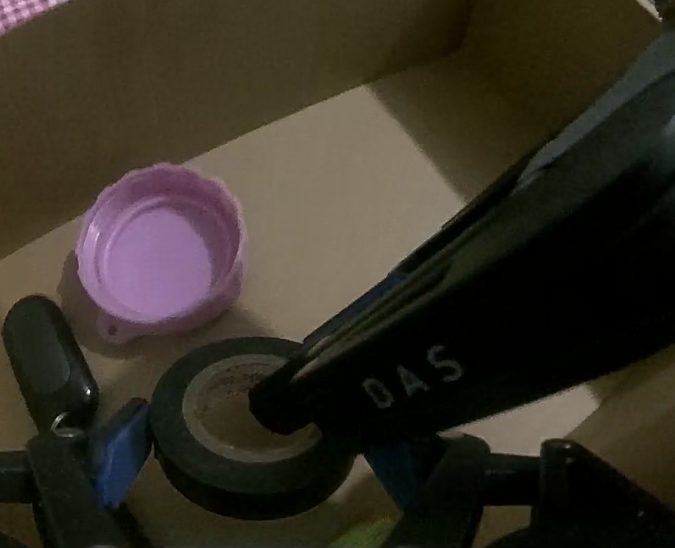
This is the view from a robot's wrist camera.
**Question:** What distance is the spot at pixel (412, 124) from the camera at? I need it in centimetres.
**Answer:** 26.6 cm

**Question:** Estimate the distance from the camera to the spot at pixel (73, 463). I need it in centimetres.
**Answer:** 8.0 cm

**Question:** Work out how far the spot at pixel (290, 44) is from the camera's viewpoint. I need it in centimetres.
**Answer:** 21.6 cm

**Question:** From the camera, how far is the spot at pixel (25, 250)? I need it in centimetres.
**Answer:** 21.4 cm

**Question:** Taking 30 cm as the threshold, is the spot at pixel (215, 216) beyond it from the camera? Yes or no?
**Answer:** No

